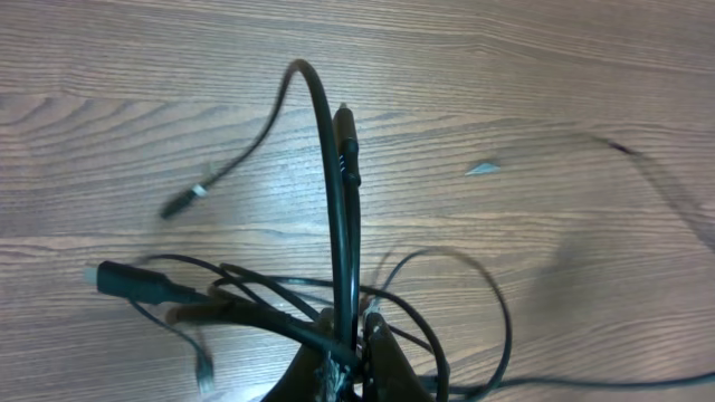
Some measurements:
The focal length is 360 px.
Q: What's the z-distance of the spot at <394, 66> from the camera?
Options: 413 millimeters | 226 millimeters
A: 413 millimeters
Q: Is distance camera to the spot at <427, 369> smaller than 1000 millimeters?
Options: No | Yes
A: Yes
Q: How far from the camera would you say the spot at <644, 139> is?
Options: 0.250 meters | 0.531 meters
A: 0.531 meters
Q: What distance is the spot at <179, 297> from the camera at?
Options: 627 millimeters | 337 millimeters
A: 337 millimeters
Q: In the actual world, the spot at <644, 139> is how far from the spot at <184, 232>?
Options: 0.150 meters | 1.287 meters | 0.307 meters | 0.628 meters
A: 0.628 meters
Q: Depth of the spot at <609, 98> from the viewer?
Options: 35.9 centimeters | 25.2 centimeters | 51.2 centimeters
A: 51.2 centimeters
